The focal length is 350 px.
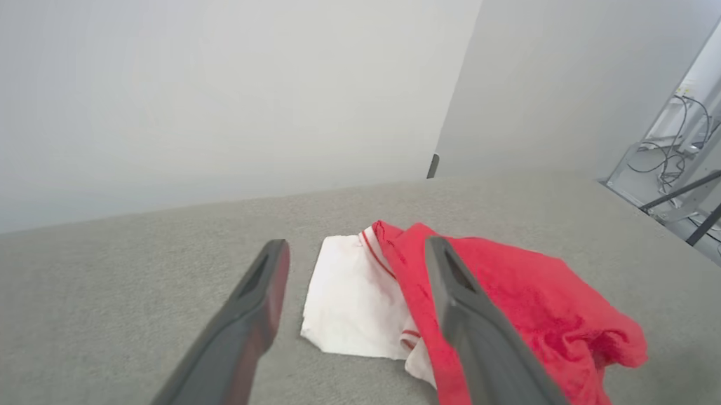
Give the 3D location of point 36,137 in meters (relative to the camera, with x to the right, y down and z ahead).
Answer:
(-0.451, -0.090, 0.462)

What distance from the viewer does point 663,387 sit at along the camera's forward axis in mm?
327

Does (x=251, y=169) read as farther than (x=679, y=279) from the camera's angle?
Yes

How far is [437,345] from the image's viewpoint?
25.7cm

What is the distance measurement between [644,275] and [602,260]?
6.2cm

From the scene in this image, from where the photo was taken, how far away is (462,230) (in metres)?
0.459

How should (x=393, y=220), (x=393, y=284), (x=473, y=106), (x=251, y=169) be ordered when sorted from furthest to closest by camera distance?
(x=473, y=106) → (x=251, y=169) → (x=393, y=220) → (x=393, y=284)

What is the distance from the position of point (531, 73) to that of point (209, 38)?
0.753m

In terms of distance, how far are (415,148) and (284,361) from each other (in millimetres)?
573

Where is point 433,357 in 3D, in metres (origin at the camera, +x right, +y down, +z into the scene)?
(0.053, 0.113, 0.255)

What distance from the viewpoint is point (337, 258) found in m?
0.381

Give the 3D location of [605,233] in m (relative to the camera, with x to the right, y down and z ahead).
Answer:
(0.381, 0.049, 0.531)

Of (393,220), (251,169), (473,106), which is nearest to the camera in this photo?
(393,220)

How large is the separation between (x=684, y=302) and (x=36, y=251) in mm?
767

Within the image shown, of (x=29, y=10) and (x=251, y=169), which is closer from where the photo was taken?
(x=29, y=10)

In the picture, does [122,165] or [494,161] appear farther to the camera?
[494,161]

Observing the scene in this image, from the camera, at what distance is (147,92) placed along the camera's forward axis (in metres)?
0.485

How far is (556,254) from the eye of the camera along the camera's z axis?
1.494 ft

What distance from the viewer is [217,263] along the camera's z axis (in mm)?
361

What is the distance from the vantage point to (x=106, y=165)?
1.718 feet

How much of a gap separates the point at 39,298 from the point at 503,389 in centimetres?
40.2

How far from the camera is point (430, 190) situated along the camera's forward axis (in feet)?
1.802

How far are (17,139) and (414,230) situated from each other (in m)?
0.548
